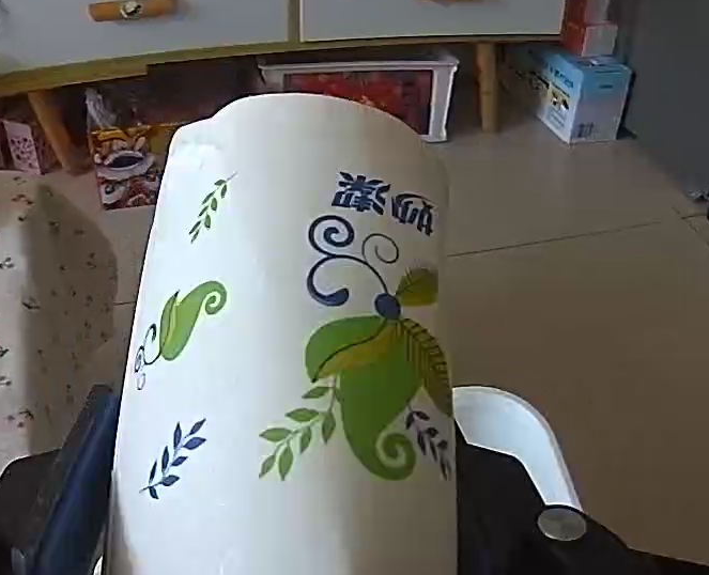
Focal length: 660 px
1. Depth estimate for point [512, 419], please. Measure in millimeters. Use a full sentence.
The distance between the lens and point [512, 419] is 387 mm.
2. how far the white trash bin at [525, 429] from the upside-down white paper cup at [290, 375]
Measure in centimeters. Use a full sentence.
The distance from the white trash bin at [525, 429] to the upside-down white paper cup at [290, 375] is 32.8 cm.
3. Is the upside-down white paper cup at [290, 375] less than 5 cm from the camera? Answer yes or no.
No.
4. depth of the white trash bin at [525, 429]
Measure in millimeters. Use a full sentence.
The white trash bin at [525, 429] sits 382 mm from the camera.
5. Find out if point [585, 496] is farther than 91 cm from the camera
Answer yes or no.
No.
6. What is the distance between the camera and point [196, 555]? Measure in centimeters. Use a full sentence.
The z-distance from the camera to point [196, 555] is 7.3 cm.
